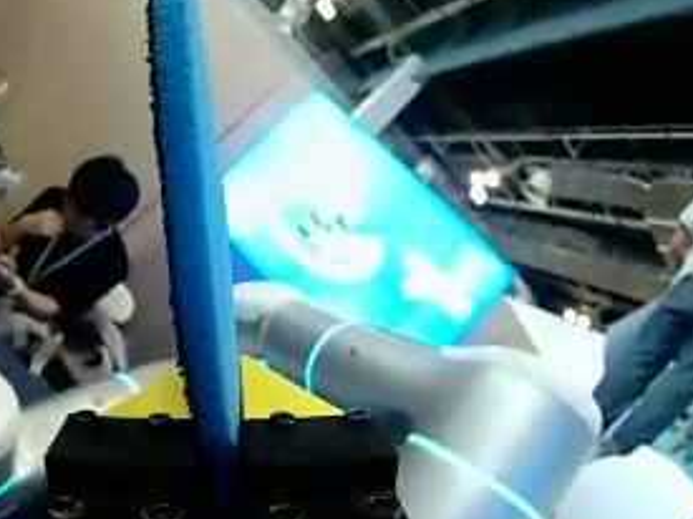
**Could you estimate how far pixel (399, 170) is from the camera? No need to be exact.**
6 feet or so.

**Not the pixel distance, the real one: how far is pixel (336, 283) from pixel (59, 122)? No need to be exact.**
About 4 feet apart.

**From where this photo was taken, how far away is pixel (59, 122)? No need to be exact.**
Pixel (59, 122) sits about 6 feet away.

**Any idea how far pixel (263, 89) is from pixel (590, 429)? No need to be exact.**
I'd say 7 feet.

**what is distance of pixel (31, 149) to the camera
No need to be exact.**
I'd estimate 6 feet.

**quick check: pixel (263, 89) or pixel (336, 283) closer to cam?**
The nearer one is pixel (336, 283).

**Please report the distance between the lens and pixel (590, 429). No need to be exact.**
Roughly 1 foot from the viewpoint.

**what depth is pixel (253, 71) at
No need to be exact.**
It's 7 feet away.

